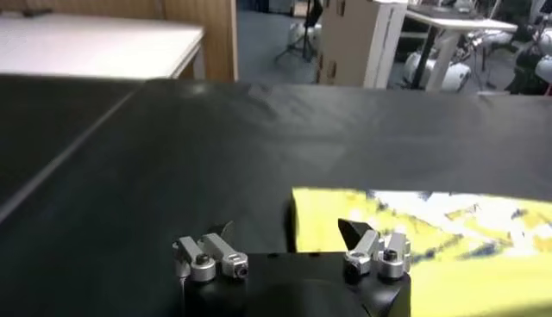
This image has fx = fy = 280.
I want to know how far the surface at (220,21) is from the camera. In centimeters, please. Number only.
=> 97.8
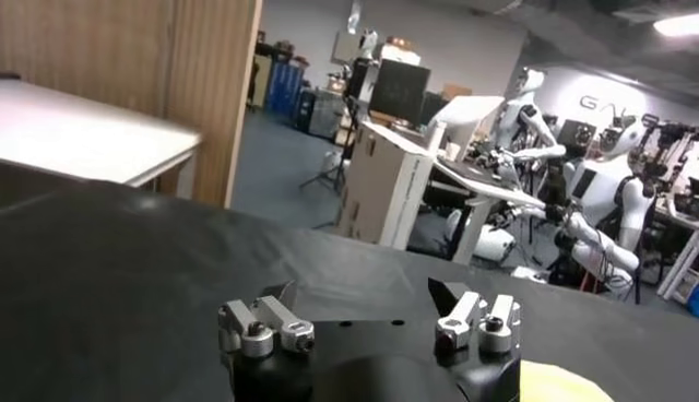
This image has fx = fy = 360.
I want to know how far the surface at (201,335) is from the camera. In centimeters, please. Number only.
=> 33.2
